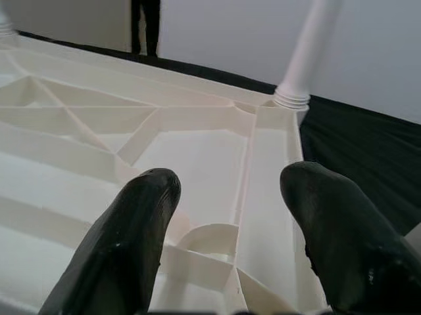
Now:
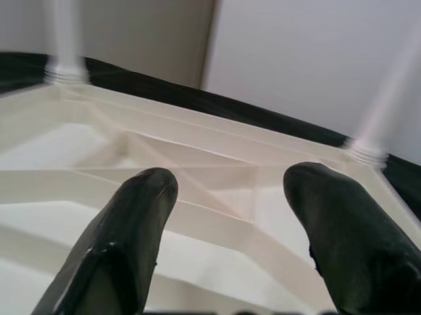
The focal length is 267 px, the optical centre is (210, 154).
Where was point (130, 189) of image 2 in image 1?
on the gripper
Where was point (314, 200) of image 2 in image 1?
on the gripper
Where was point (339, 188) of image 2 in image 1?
on the gripper
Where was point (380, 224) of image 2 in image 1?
on the gripper
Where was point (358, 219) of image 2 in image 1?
on the gripper
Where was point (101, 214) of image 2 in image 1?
on the gripper
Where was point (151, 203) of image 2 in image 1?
on the gripper
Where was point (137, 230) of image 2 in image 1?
on the gripper
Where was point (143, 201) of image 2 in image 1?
on the gripper
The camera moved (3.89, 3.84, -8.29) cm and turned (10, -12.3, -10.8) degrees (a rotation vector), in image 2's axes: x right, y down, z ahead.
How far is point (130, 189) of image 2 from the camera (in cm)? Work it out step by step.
Match in image 1: it moves with the camera, so can't triangulate
Depth ≈ 7.7 cm
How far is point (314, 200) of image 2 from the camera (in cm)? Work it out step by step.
Match in image 1: it moves with the camera, so can't triangulate
Depth ≈ 8.0 cm
